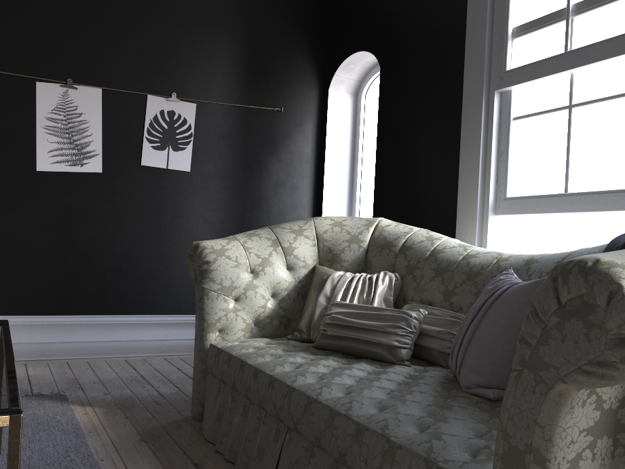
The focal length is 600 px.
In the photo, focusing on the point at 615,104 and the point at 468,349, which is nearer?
the point at 468,349

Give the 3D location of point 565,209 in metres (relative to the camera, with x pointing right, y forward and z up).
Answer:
(1.30, 3.09, 0.13)

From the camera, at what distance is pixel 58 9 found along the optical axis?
178 inches

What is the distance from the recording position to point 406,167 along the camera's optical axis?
4412 millimetres

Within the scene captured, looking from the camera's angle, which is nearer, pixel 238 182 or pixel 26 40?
pixel 26 40

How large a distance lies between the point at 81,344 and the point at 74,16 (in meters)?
2.49

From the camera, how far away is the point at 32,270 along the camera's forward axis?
14.6 feet

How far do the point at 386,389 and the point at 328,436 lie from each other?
29cm

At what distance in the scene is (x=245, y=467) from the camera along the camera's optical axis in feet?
7.92

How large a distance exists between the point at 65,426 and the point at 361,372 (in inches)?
60.0

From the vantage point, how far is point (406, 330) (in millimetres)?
2606

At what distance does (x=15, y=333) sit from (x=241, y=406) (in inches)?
101

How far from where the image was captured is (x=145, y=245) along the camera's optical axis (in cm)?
484

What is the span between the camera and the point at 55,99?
452 cm

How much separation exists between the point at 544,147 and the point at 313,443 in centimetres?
212

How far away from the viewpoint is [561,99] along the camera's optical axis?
10.5 ft

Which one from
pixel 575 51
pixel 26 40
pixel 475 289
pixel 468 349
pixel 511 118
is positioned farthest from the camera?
pixel 26 40

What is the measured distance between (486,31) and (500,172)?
2.73ft

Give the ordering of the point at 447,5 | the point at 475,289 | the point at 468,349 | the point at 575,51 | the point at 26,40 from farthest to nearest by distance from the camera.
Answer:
the point at 26,40 > the point at 447,5 > the point at 575,51 > the point at 475,289 > the point at 468,349

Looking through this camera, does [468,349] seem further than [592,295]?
Yes

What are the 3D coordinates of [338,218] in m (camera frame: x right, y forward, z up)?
(0.16, 3.57, 0.10)

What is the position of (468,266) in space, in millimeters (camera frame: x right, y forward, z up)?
(742, 2863, -152)

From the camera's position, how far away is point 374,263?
3330mm
